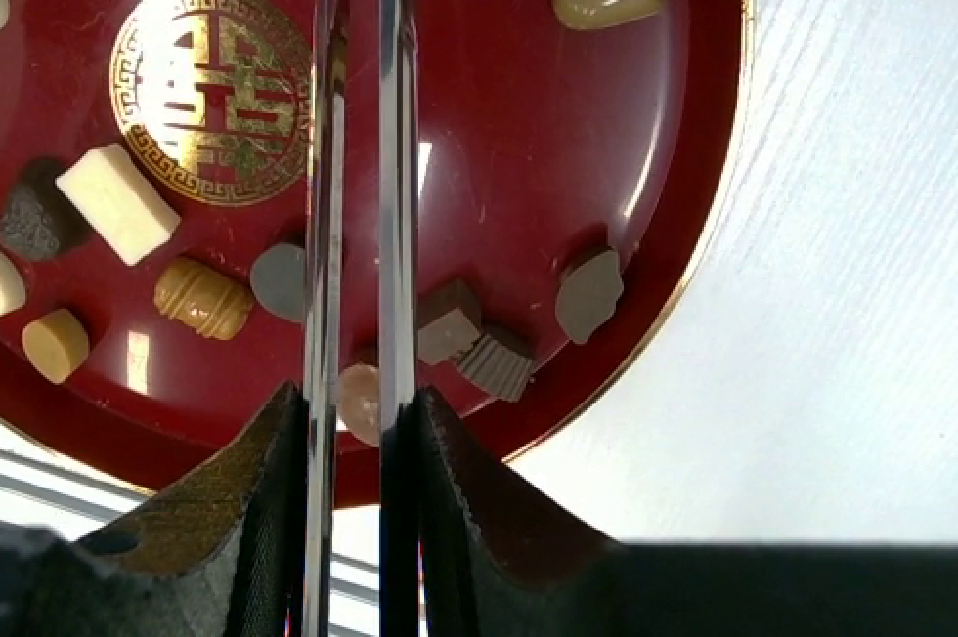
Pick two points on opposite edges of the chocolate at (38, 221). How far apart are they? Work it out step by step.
Real span ≈ 2.9 cm
Endpoints: (20, 174), (53, 256)
Apparent span = √((53 - 20)² + (256 - 174)²) = 88 px
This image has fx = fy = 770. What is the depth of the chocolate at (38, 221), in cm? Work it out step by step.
Depth = focal length × real span / apparent span = 770 × 2.9 / 88 = 25.4 cm
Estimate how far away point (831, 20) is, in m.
0.203
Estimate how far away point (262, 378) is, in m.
0.289
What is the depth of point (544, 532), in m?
0.079
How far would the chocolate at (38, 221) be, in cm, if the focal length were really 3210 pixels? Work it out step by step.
Depth = focal length × real span / apparent span = 3210 × 2.9 / 88 = 105.8 cm
